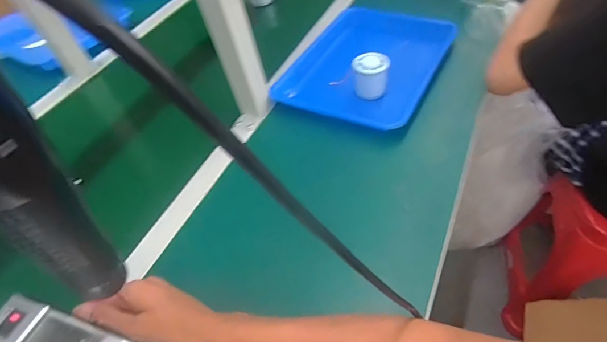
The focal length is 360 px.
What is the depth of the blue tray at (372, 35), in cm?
69.4
